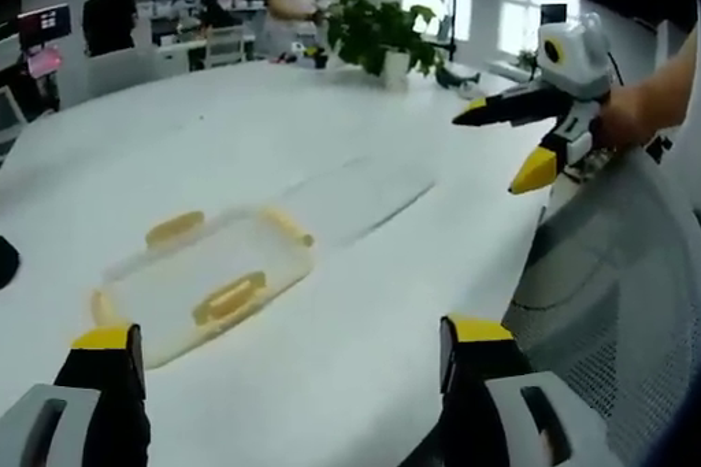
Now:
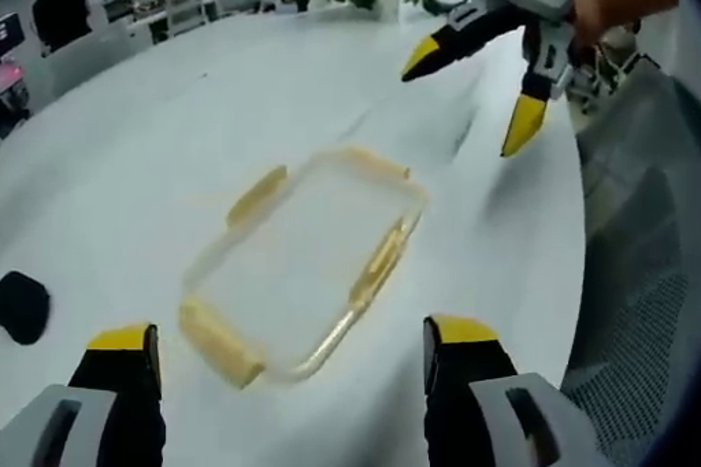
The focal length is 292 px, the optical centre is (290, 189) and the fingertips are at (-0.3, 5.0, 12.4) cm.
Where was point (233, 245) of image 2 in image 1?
[151, 261]
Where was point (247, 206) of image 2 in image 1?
[162, 234]
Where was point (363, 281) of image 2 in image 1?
[204, 309]
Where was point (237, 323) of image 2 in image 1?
[126, 313]
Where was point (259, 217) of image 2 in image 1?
[180, 244]
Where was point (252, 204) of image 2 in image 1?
[168, 235]
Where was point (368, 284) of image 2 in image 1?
[215, 315]
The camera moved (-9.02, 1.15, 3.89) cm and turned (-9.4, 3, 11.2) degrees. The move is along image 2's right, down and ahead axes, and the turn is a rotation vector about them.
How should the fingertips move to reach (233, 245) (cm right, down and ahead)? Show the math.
Same point in image 1: (151, 261)
Lens distortion: too large to triangulate
Depth by eye ≈ 20.7 cm
Right of the camera ≈ -4.2 cm
Down from the camera ≈ 4.1 cm
Offset = (right, down, depth) − fingertips = (-4.2, 4.1, 20.7) − (-0.3, 5.0, 12.4) = (-3.9, -0.9, 8.3) cm
Would closing now pinch that exact spot? no
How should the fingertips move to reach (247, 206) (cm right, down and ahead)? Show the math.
Same point in image 1: (162, 234)
Lens distortion: too large to triangulate
Depth by eye ≈ 20.0 cm
Right of the camera = (x − centre x) × depth / focal length = (247 − 290) × 20.0 / 292 = -2.9 cm
Down from the camera = (y − centre y) × depth / focal length = (206 − 189) × 20.0 / 292 = 1.2 cm
Offset = (right, down, depth) − fingertips = (-2.9, 1.2, 20.0) − (-0.3, 5.0, 12.4) = (-2.6, -3.8, 7.6) cm
Would closing now pinch that exact spot? no
